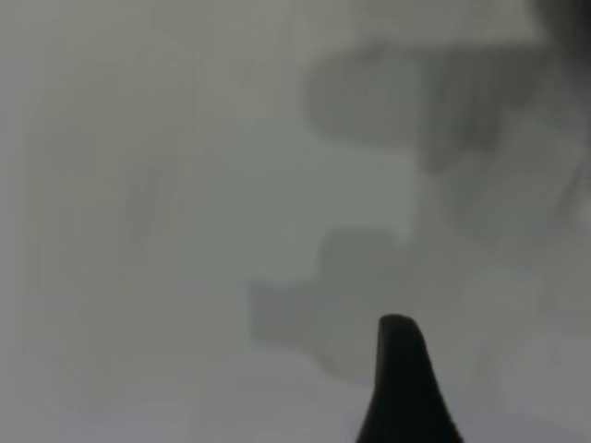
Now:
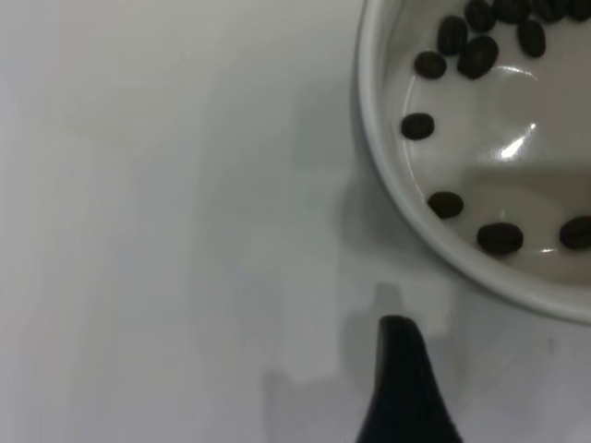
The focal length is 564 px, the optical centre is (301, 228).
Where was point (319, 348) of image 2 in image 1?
out of view
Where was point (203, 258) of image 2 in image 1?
out of view
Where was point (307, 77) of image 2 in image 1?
out of view
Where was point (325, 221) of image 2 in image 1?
out of view
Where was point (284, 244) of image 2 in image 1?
out of view
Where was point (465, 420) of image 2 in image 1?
out of view
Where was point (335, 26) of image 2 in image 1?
out of view
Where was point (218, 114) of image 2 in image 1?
out of view
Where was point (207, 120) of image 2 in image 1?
out of view
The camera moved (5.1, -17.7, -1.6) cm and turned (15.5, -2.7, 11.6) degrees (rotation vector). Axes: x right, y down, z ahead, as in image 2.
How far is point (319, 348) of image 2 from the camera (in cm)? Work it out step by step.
Same point in image 1: out of view, so can't triangulate
Estimated depth ~ 19.0 cm
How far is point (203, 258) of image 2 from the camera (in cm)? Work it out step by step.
Same point in image 1: out of view, so can't triangulate
Estimated depth ~ 19.7 cm
